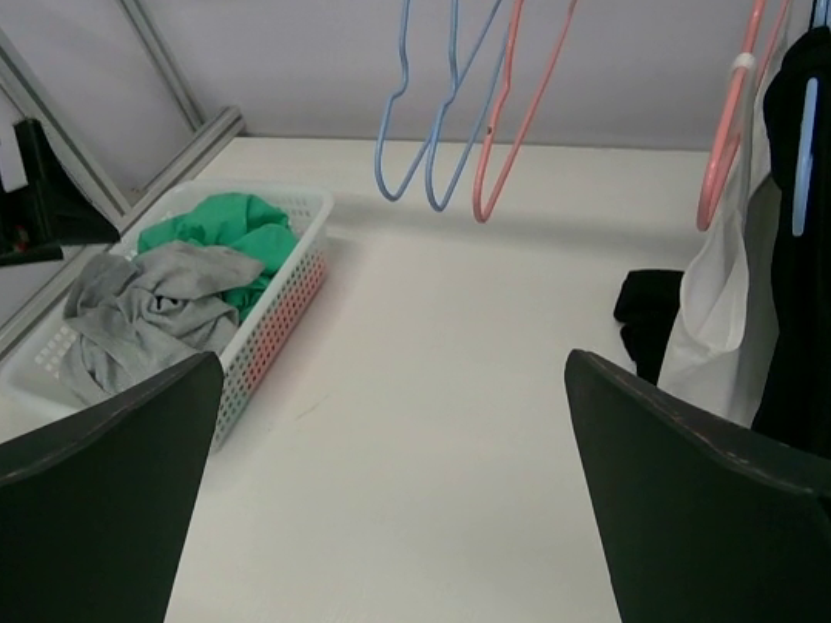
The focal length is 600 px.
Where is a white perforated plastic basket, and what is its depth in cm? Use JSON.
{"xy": [30, 378], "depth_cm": 63.7}
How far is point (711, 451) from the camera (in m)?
0.084
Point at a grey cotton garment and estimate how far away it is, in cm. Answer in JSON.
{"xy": [142, 313], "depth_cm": 57.4}
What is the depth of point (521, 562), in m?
0.467
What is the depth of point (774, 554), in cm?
6.8
